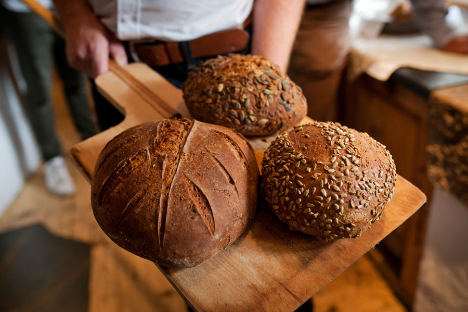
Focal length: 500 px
Measure the width of the white sneaker from the image. Answer in meters. Leave out the unit. -> 0.09
How far is the dark belt loop located at <188, 55> away from the white sneaker located at <58, 177>? Answer in meters. Leave out the unit. -> 0.97
Please tell me how long the dark belt loop located at <188, 55> is. Answer in meters. Leave out the unit. -> 0.06
